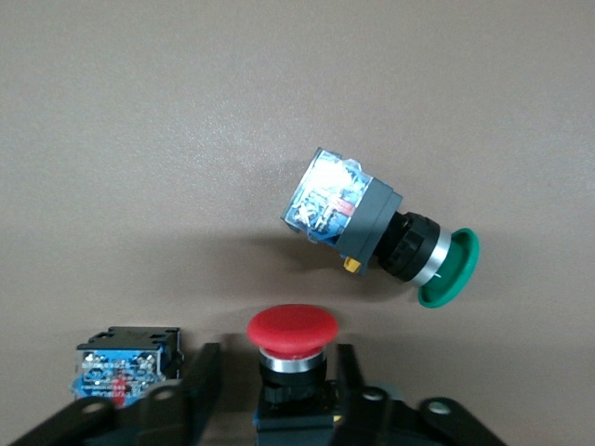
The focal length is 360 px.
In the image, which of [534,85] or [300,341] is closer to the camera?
[300,341]

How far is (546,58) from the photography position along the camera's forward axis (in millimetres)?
173

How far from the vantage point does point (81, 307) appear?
0.17 m

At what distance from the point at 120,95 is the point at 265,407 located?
0.501 ft

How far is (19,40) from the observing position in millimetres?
161

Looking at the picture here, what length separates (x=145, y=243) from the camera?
170mm

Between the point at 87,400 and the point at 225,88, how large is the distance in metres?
0.13

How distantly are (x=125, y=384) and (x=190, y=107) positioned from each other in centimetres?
12.3

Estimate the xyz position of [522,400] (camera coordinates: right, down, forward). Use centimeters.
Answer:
(11.5, 9.0, 18.4)

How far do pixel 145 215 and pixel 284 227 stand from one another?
66 mm

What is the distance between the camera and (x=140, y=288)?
0.561 feet

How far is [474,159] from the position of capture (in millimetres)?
174

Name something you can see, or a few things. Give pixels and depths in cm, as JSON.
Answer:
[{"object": "red button", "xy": [292, 348], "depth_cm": 14.3}]

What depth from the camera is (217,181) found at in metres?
0.17

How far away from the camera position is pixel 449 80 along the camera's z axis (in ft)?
0.56

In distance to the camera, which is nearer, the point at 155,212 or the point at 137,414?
the point at 137,414

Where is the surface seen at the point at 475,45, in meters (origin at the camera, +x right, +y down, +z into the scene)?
(0.084, -0.087, 0.171)
